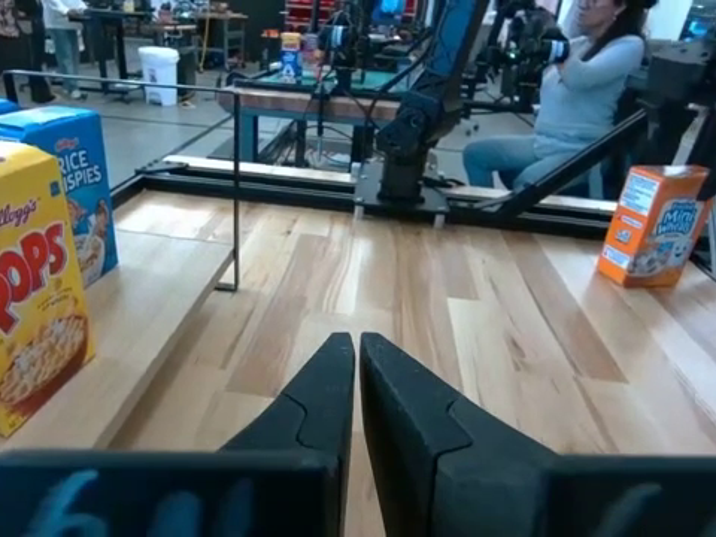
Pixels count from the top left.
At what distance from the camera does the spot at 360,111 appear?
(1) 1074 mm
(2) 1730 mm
(2)
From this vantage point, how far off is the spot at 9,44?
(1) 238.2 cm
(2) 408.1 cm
(2)
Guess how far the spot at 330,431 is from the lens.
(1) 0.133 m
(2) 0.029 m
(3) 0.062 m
(3)
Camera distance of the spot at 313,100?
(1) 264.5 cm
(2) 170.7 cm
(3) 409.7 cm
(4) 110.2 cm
(2)
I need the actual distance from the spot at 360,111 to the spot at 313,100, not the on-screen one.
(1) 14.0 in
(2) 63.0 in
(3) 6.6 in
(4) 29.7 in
(3)
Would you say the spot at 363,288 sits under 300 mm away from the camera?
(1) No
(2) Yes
(1)
